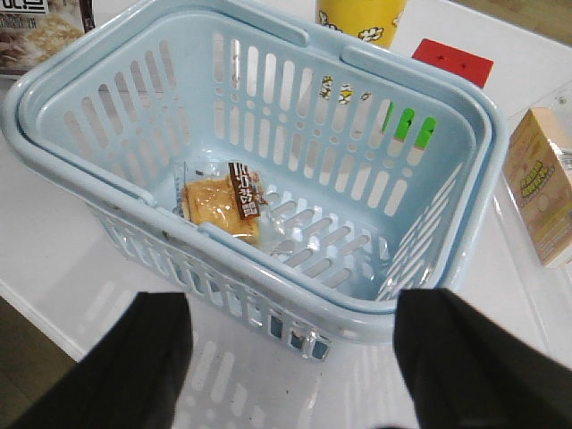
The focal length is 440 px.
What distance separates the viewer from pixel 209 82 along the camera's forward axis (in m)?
0.450

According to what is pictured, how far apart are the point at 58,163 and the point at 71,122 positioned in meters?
0.098

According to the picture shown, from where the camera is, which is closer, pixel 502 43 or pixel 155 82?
pixel 155 82

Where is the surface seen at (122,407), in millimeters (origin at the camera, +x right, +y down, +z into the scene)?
(-27, 34, 74)

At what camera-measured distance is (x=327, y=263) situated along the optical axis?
442 mm

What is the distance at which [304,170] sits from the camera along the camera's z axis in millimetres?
473

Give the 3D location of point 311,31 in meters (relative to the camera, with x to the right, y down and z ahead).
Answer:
(0.024, -0.145, 0.371)

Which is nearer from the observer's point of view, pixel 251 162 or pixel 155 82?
pixel 155 82

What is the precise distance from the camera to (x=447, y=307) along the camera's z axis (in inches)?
4.00

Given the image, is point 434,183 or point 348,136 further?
point 348,136

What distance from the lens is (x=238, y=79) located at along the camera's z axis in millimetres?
436

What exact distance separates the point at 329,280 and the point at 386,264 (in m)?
0.061

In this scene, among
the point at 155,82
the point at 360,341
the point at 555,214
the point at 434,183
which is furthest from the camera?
the point at 555,214

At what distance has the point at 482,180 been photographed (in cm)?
28.6

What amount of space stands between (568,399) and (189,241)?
19.9 cm

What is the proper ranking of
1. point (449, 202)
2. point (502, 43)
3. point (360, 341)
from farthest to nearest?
point (502, 43) → point (449, 202) → point (360, 341)

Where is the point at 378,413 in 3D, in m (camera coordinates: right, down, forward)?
(0.079, 0.174, 0.369)

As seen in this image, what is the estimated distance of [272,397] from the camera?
0.370 m

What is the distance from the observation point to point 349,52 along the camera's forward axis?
1.179 feet

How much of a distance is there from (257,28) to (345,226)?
0.215m

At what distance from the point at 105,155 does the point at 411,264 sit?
0.271m

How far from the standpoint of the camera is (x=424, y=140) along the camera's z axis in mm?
384

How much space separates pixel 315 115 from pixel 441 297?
32.8 cm
